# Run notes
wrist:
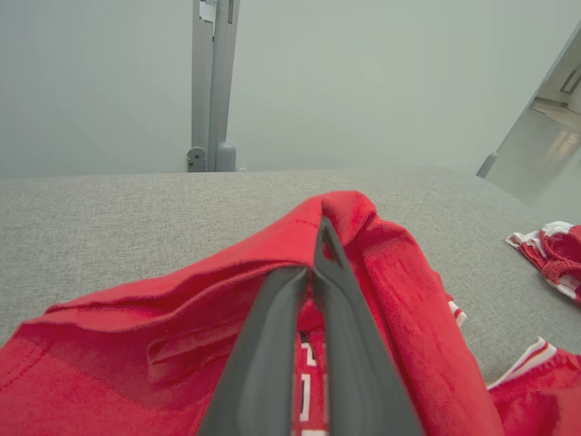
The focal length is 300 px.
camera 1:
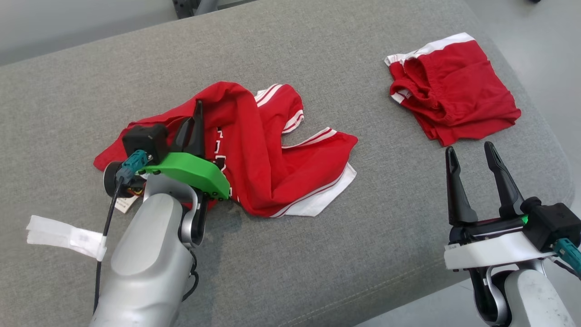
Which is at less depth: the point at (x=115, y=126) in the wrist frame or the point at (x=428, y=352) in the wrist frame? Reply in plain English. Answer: The point at (x=428, y=352) in the wrist frame sits closer.
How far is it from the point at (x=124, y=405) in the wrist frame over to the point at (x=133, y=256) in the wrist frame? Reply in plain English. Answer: Looks like 9.5 cm.
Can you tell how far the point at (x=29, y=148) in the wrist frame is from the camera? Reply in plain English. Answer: Estimated at 48.6 cm.
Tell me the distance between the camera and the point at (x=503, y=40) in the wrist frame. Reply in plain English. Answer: Its depth is about 70.8 cm.
